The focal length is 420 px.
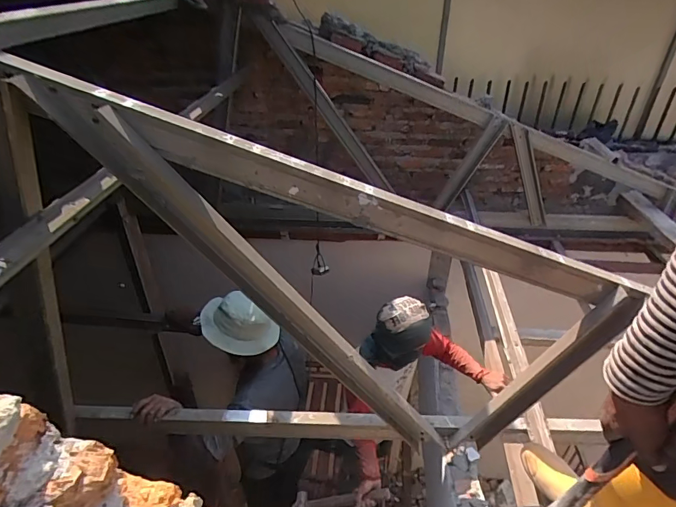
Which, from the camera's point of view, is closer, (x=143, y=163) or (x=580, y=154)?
(x=143, y=163)

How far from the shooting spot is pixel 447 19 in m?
2.145

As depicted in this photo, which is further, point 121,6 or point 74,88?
point 121,6

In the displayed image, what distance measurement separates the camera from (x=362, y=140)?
7.541 ft

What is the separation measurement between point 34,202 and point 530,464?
1250mm

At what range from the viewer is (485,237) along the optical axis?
83.6 centimetres

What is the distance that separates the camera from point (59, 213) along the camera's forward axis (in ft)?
2.814

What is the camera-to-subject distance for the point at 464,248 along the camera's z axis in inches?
33.31

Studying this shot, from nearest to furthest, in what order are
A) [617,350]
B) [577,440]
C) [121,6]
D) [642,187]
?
[617,350] < [121,6] < [577,440] < [642,187]

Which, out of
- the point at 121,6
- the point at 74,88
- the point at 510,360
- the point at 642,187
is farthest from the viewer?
the point at 642,187

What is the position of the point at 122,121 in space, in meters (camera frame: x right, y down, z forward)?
(-0.360, -0.223, 0.727)

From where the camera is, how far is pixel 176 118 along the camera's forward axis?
74.5cm

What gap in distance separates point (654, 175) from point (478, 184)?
3.161 feet

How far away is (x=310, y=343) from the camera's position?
1032mm

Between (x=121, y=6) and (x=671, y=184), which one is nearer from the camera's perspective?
(x=121, y=6)

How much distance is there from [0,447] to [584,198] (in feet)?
8.428

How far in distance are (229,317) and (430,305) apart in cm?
148.2

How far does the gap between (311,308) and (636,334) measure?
638 millimetres

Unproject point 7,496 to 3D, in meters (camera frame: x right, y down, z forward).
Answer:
(-0.282, 0.210, 0.379)

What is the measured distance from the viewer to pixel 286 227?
249.4cm

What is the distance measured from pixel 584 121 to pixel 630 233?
0.691 meters

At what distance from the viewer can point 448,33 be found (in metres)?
2.230

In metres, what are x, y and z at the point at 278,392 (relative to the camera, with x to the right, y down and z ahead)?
(-0.223, 0.532, 1.614)
